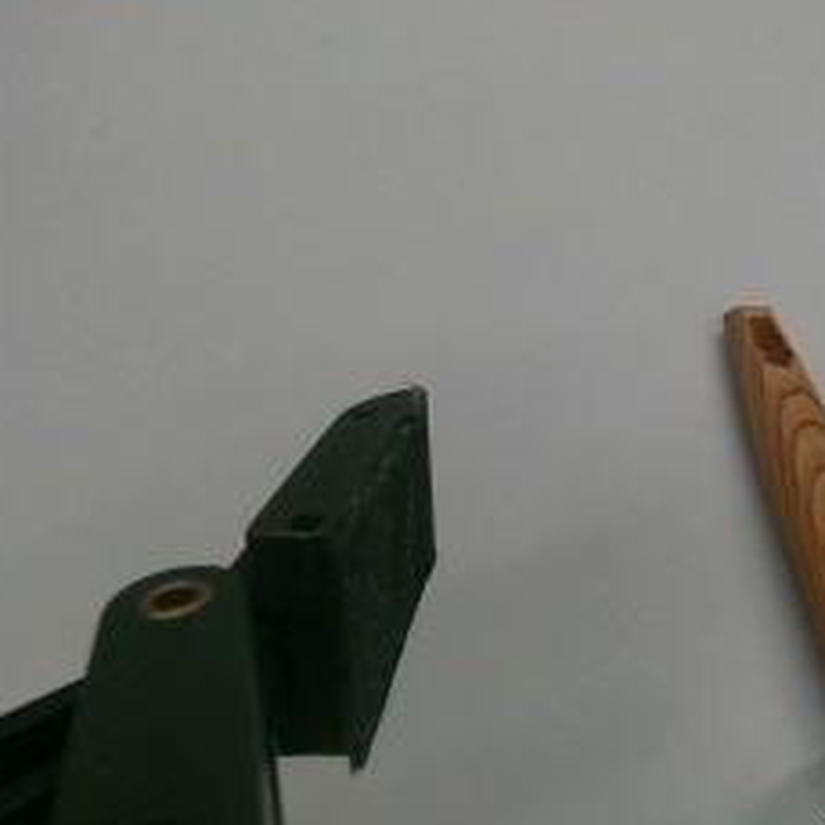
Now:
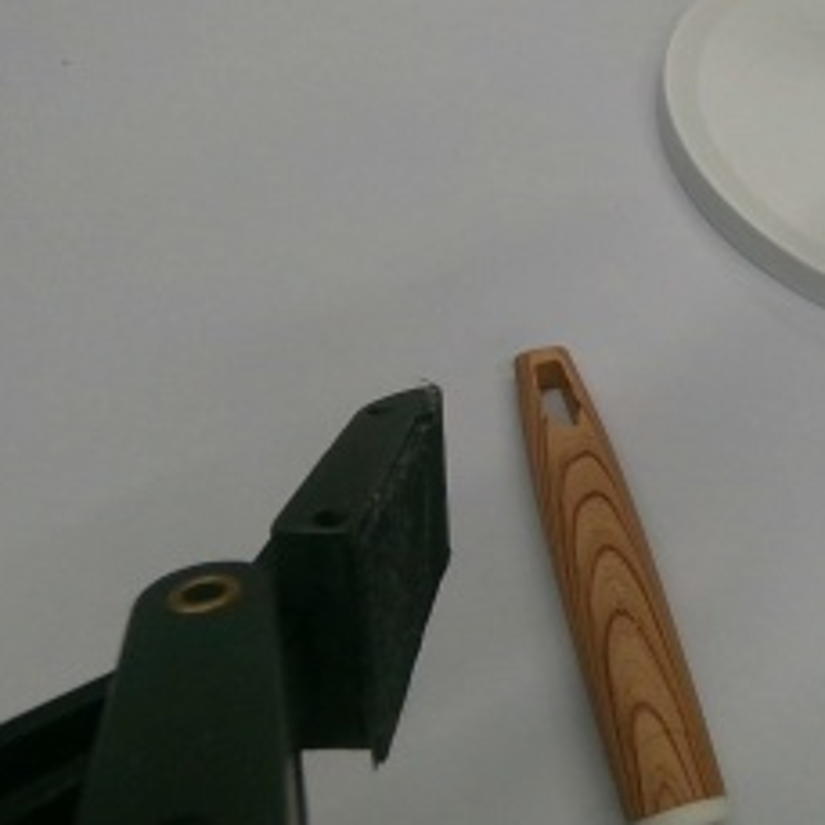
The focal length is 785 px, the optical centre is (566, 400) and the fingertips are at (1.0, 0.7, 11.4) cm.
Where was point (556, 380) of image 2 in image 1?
[767, 332]
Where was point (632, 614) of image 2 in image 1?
out of view
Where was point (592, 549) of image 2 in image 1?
[811, 466]
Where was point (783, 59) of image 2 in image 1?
out of view
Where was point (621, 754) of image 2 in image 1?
out of view
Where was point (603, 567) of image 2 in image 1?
[823, 482]
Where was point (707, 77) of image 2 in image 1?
out of view
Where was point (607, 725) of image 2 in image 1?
out of view
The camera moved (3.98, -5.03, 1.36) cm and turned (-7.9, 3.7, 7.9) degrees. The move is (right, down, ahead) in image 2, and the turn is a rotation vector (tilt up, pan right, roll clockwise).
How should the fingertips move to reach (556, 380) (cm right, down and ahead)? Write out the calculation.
Match in image 1: (767, 332)
Lens distortion: small
Corrected for the turn = (767, 332) rotated by (7.9, -3.7, -7.9) degrees = (699, 199)
Disparity in y = 199 - 380 = -181 px
Pixels from centre = 199 - 400 = -201 px
Depth = (focal length · move down - pixels from centre · move ahead) / disparity = (785 · (-5.03) - (-201) · 1.36) / (-181) = (-3948.55 - (-273.36)) / (-181) = -3675.19 / (-181) = 20.3 cm
Right of the camera = (x - centre x) · depth / focal length = (556 - 566) · 20.3 / 785 = -0.3 cm
Down from the camera = (y - centre y) · depth / focal length = (380 - 400) · 20.3 / 785 = -0.5 cm
Offset = (right, down, depth) - fingertips = (-0.3, -0.5, 20.3) - (1.0, 0.7, 11.4) = (-1.3, -1.2, 8.9) cm
Between the fingers? no
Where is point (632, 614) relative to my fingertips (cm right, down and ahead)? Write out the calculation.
Match in image 1: out of view, so can't triangulate
Estimated depth ≈ 16.6 cm
Right of the camera = (x - centre x) · depth / focal length = (632 - 566) · 16.6 / 785 = 1.4 cm
Down from the camera = (y - centre y) · depth / focal length = (614 - 400) · 16.6 / 785 = 4.5 cm
Offset = (right, down, depth) - fingertips = (1.4, 4.5, 16.6) - (1.0, 0.7, 11.4) = (0.4, 3.8, 5.2) cm
Between the fingers? no
